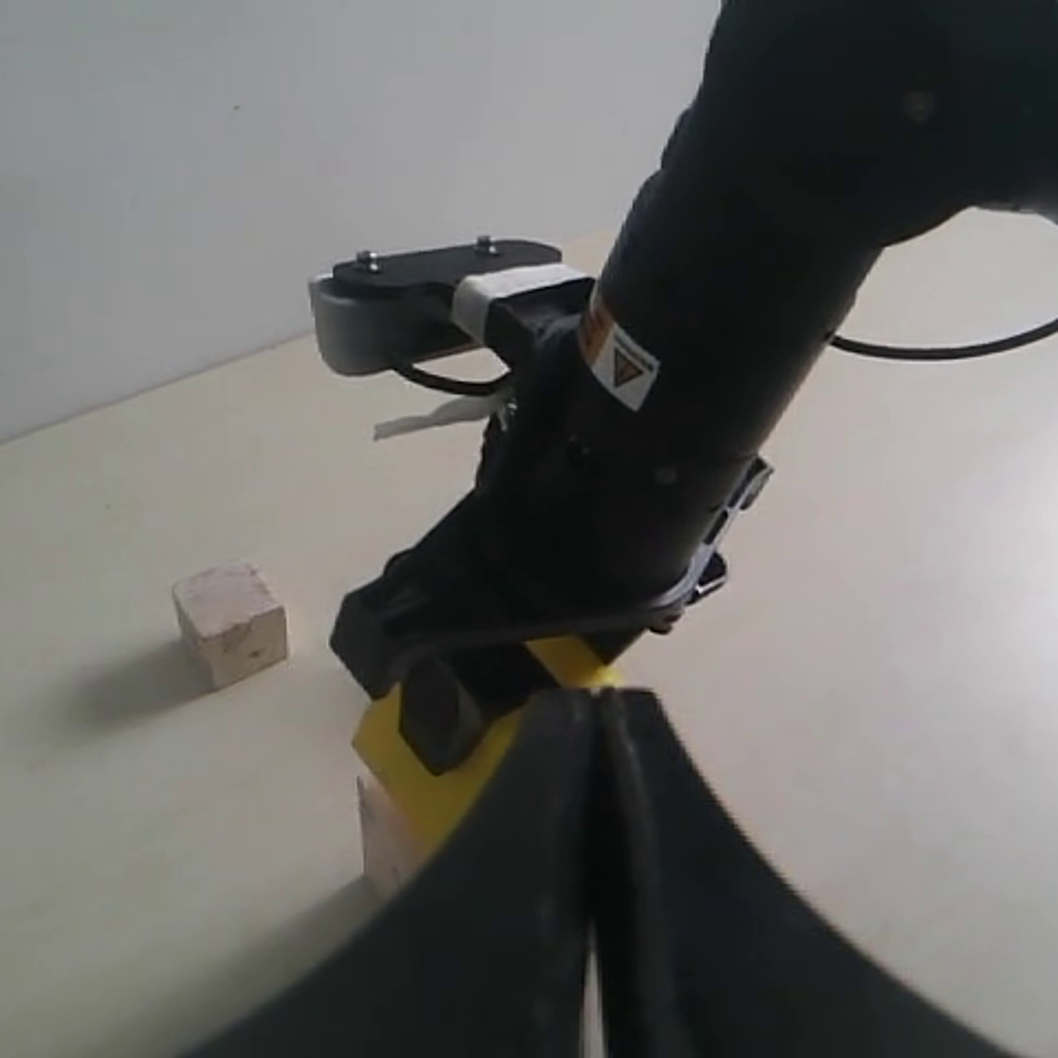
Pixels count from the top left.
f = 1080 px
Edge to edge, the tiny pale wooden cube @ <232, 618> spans 1.8 inches.
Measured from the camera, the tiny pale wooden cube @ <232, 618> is 20.0 inches away.
